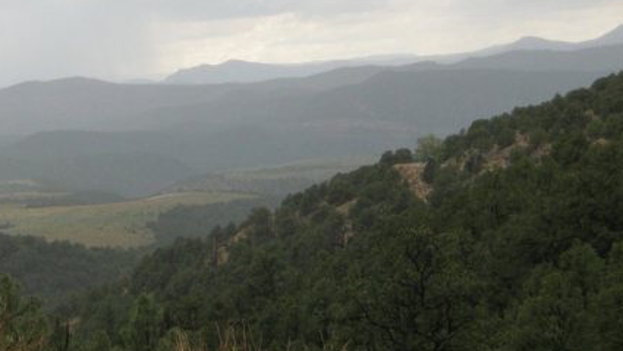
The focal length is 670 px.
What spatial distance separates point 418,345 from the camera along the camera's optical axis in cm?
2414

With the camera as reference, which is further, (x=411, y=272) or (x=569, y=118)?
(x=569, y=118)

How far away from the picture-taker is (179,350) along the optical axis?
5.17 m

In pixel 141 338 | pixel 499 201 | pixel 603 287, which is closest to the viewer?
pixel 603 287

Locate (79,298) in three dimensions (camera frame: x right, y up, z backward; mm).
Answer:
(-25881, -13625, -74896)

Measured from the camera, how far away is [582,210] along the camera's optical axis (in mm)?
34201

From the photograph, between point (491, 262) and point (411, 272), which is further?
point (491, 262)

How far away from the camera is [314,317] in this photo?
31463 millimetres

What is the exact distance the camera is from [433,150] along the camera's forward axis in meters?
78.2

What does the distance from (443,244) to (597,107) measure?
148ft

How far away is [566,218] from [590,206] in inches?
48.9

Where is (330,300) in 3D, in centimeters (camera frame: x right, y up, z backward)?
(88, -605, -3357)

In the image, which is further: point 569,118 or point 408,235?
point 569,118

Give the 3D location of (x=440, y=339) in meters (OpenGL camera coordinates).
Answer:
(4.53, -5.76, -24.54)

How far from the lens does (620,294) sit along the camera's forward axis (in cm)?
2275

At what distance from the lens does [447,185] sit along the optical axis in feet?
192

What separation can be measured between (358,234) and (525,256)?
23.1 metres

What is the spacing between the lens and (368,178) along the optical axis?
241ft

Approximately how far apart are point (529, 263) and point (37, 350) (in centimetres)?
3108

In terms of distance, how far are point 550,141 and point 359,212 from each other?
17671 millimetres

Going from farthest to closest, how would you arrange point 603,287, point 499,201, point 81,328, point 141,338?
point 81,328 > point 499,201 > point 141,338 > point 603,287

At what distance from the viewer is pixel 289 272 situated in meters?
48.9

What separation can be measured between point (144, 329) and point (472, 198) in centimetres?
2149
